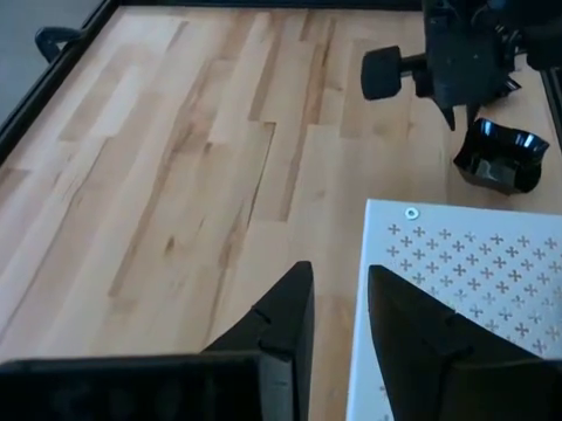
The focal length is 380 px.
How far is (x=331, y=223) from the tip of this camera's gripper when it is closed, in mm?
320

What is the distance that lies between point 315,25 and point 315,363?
1.755ft

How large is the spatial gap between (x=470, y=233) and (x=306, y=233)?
8.37 inches

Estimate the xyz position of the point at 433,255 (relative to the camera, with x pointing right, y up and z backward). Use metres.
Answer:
(0.094, -0.028, -0.227)

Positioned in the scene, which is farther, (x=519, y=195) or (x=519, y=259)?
(x=519, y=195)

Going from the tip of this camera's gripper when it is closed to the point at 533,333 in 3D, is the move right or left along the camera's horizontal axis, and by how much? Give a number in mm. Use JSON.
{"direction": "right", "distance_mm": 119}

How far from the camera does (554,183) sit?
1.363ft

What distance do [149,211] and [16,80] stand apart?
222.8cm

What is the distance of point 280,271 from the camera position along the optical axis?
403 mm

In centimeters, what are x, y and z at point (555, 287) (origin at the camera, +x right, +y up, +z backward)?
(15.9, -4.5, -20.6)

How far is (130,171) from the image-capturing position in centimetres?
50.6

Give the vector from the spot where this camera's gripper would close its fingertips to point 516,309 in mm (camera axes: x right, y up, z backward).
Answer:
(115, -36, -95)

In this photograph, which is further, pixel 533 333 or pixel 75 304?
pixel 75 304

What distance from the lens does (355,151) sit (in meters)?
0.477

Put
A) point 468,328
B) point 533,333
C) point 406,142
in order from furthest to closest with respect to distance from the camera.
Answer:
point 406,142
point 533,333
point 468,328

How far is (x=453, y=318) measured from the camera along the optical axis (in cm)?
7.0

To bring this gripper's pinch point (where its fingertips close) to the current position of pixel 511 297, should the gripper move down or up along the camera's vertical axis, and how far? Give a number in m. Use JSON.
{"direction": "down", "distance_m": 0.030}

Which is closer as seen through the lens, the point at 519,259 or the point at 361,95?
the point at 519,259

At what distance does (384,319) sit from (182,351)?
328 mm

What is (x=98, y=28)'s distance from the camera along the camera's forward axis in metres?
0.693

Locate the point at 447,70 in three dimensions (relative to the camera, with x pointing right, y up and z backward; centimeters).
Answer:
(13.8, 11.6, -30.3)

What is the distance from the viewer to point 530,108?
0.479 meters

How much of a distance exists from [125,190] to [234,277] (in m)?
0.193

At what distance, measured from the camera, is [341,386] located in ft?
1.097

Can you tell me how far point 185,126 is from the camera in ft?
1.768

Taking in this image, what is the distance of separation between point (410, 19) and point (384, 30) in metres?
0.054

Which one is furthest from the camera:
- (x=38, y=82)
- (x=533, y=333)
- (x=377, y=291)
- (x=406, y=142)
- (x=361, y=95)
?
(x=38, y=82)
